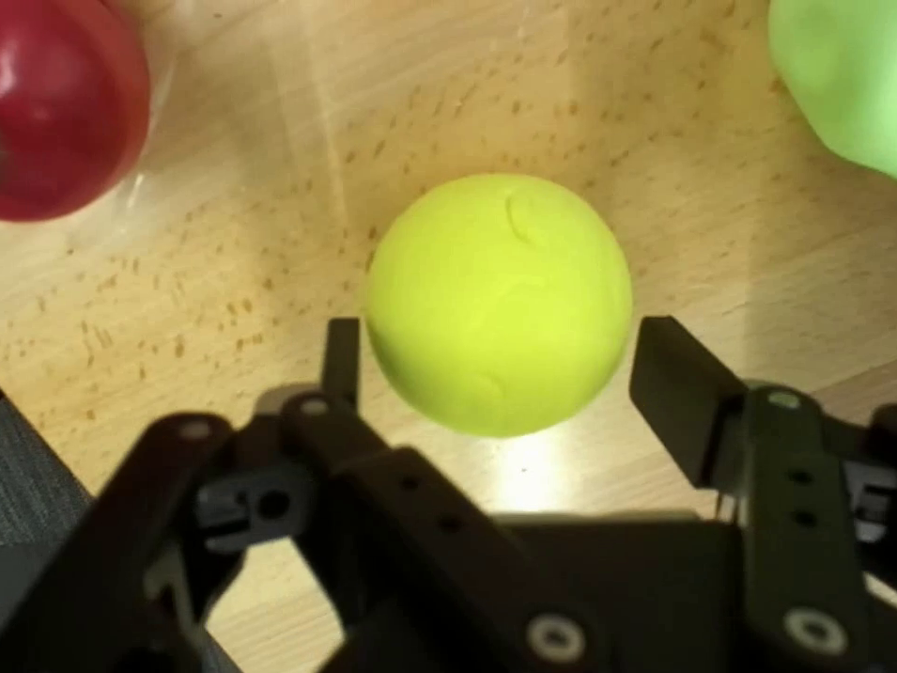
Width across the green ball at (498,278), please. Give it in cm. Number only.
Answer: 5.7
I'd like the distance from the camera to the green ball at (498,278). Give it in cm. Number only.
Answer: 13.8
